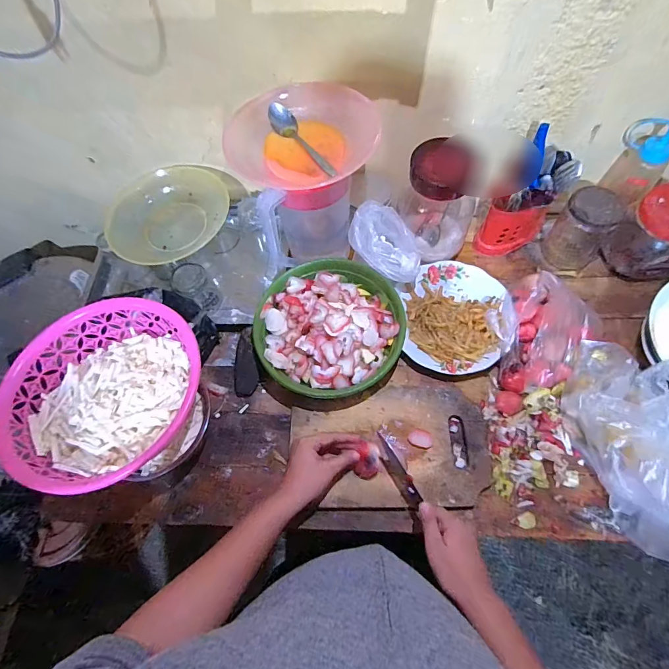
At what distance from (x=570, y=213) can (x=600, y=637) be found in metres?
1.242

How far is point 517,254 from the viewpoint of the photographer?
0.745m

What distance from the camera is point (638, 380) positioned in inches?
19.93

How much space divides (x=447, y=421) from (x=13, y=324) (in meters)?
0.934

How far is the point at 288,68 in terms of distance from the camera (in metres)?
0.589

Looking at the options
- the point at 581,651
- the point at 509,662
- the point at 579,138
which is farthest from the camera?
the point at 581,651

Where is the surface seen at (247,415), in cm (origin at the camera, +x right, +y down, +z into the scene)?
(-14.5, 13.6, 65.1)

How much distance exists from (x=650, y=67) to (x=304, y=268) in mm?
578

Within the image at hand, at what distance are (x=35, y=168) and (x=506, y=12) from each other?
111.3 centimetres

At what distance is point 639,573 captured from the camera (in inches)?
46.17

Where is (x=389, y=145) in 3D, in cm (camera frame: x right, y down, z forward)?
(9.5, -32.7, 67.0)

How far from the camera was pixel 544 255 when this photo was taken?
29.52 inches

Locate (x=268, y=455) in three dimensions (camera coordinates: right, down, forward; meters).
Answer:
(-0.104, 0.193, 0.618)

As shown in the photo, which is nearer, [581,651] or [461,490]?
[461,490]

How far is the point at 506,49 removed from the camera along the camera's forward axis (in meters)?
0.533

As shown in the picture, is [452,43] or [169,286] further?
[169,286]

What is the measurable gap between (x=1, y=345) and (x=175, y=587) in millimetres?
746

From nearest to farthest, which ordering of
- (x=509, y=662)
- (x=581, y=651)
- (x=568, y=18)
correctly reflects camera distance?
1. (x=509, y=662)
2. (x=568, y=18)
3. (x=581, y=651)

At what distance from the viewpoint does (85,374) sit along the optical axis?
1.843ft

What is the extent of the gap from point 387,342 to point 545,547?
41.23 inches

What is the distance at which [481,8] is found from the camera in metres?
0.494

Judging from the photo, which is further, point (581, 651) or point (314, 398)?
point (581, 651)

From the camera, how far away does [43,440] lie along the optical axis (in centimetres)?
51.5
